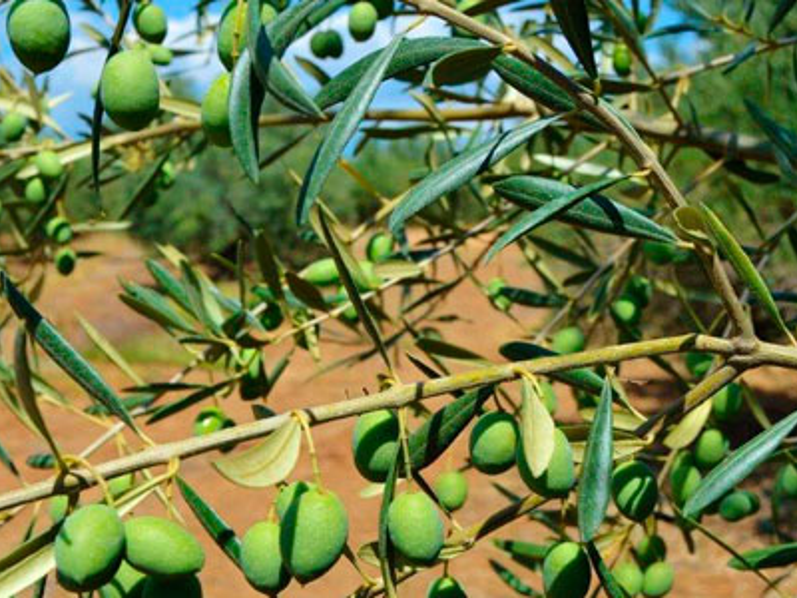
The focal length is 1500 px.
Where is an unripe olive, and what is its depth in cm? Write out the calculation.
Position in the image: (313, 533)
Edge pixels: (301, 581), (323, 491)
Size in the image = √((323 − 301)² + (581 − 491)²) = 93 px
Physical size ≈ 2.4 cm
Distance = focal length × physical size ÷ size in the image = 1500 × 2.4 ÷ 93 = 38.7 cm
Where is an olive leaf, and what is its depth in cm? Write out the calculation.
Position in the image: (341, 132)
Edge pixels: (297, 222), (399, 34)
Size in the image = √((399 − 297)² + (222 − 34)²) = 214 px
Physical size ≈ 5.1 cm
Distance = focal length × physical size ÷ size in the image = 1500 × 5.1 ÷ 214 = 35.7 cm
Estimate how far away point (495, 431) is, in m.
0.433
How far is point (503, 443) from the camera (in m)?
0.431
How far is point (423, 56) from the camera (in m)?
0.388
